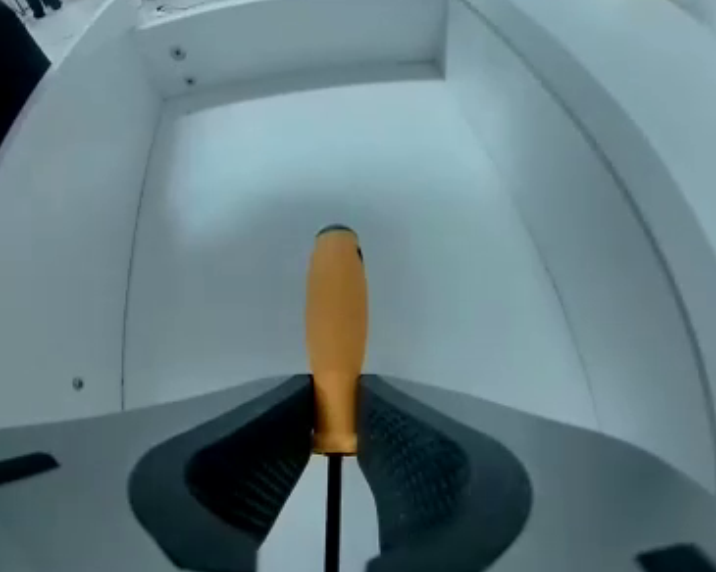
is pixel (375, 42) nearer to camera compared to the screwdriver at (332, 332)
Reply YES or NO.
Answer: NO.
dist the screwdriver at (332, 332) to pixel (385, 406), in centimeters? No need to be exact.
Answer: Roughly 4 cm.
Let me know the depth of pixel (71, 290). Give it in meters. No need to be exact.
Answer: Roughly 0.13 m.
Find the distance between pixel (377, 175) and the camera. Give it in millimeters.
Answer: Roughly 215 mm.
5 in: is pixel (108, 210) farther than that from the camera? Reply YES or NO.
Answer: YES.
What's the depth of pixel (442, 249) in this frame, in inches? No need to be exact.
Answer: Roughly 8 in.
